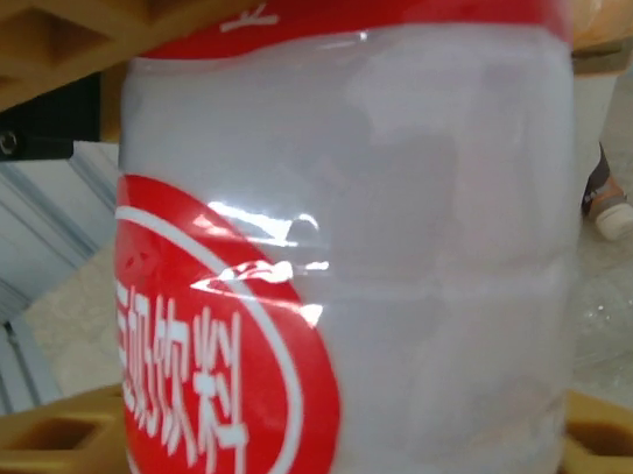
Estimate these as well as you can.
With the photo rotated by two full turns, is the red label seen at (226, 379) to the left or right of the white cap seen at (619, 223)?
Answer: left
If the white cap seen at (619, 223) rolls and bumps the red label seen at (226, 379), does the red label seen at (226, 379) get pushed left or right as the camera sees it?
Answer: left
